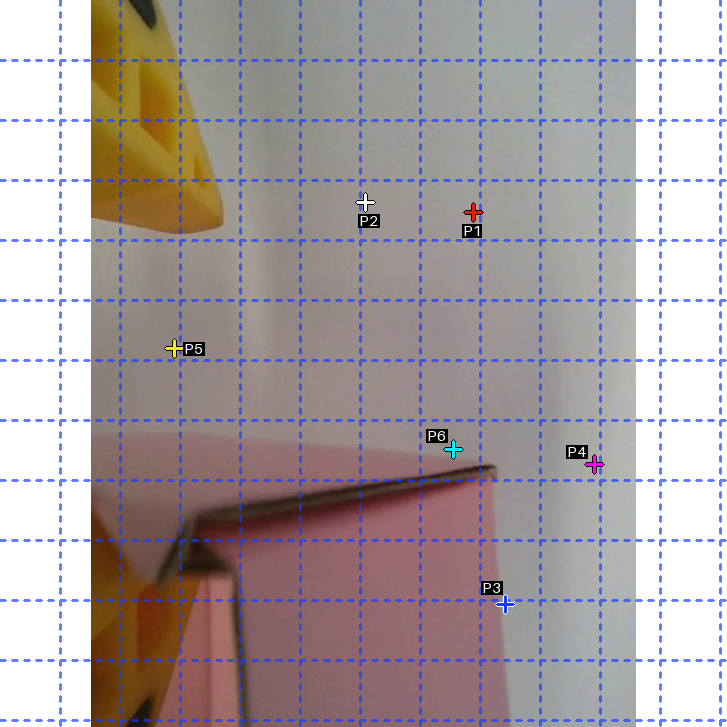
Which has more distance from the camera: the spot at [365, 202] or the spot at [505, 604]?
The spot at [505, 604] lies farther out.
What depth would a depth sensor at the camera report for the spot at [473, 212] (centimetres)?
Close to 22.1cm.
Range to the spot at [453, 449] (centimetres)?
That's 24.2cm.
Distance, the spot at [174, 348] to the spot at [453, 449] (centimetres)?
Around 15.0cm.
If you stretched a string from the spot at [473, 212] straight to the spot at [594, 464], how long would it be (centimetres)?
16.9cm or so.
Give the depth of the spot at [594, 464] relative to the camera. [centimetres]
Maybe 27.0cm.
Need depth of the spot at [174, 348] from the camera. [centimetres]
It's about 19.5cm away.
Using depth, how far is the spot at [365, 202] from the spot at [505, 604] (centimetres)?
Best guess: 24.8cm.
